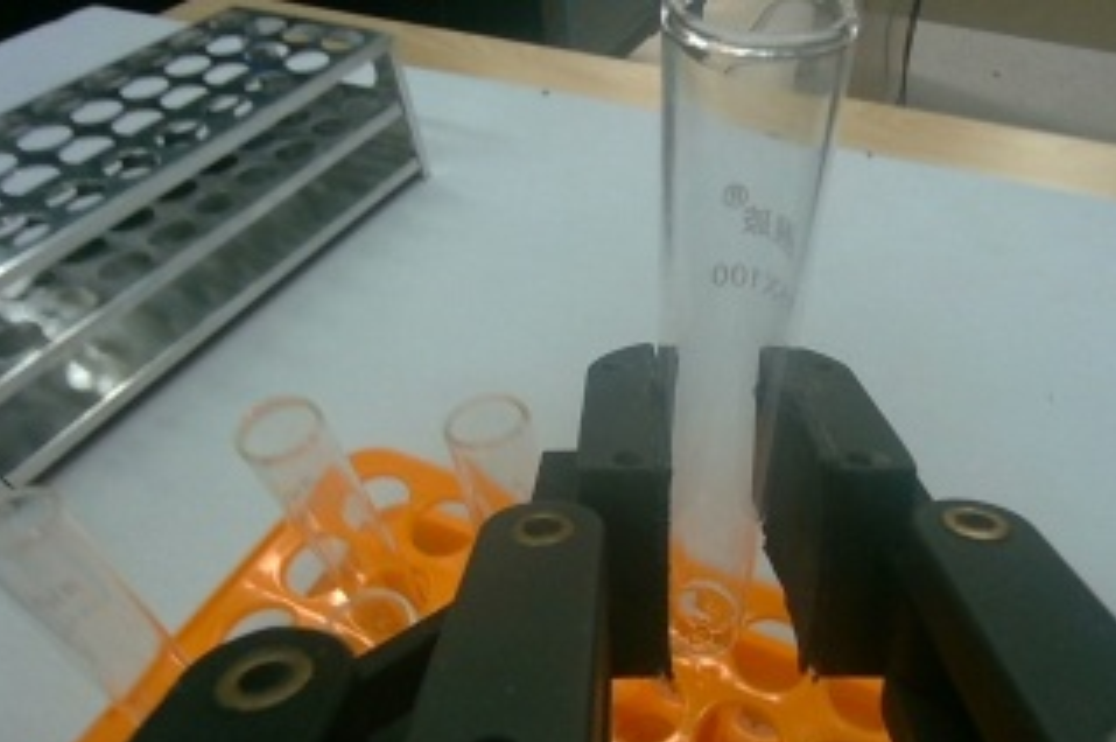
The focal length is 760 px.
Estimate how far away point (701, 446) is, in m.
0.088
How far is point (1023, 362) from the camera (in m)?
0.302
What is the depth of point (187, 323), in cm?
30.5
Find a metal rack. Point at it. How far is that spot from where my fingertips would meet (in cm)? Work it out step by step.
Where the fingertips would meet: pixel (716, 478), depth ≈ 11.2 cm
Metal rack: pixel (141, 197), depth ≈ 27.0 cm
Forward = object depth − fingertip depth = 27.0 − 11.2 = 15.8 cm
Right of the fingertips ≈ -19.3 cm
Down from the fingertips ≈ -8.9 cm
Straight-line distance = √(forward² + right² + down²) = √(15.8² + (-19.3)² + (-8.9)²) = 26.5 cm
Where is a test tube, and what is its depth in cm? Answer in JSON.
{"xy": [22, 537], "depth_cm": 11.8}
